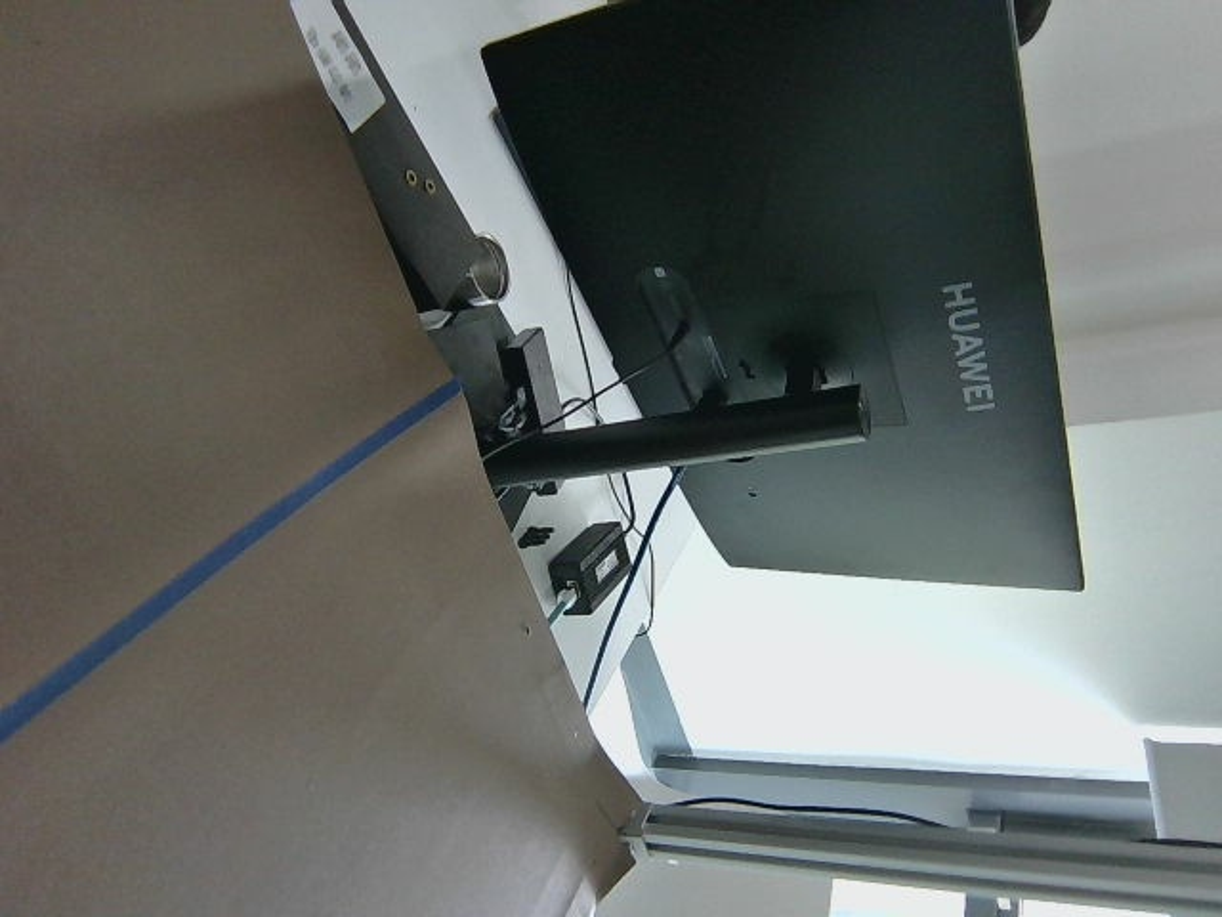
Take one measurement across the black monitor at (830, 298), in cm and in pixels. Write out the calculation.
True size ≈ 31.3 cm
Endpoints: (597, 327), (1043, 272)
Apparent size = sqrt((1043 - 597)^2 + (327 - 272)^2) = 449 px
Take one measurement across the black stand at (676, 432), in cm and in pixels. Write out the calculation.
True size ≈ 3.7 cm
Endpoints: (674, 413), (681, 466)
Apparent size = sqrt((681 - 674)^2 + (466 - 413)^2) = 53 px
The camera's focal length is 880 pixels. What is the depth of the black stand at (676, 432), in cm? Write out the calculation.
Distance from the camera = focal length * true size / apparent size = 880 * 3.7 / 53 = 61.4 cm
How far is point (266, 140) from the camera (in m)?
0.457
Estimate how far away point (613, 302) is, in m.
0.666
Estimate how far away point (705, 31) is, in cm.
50.6
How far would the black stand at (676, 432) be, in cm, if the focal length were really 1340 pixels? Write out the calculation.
Distance from the camera = focal length * true size / apparent size = 1340 * 3.7 / 53 = 93.5 cm
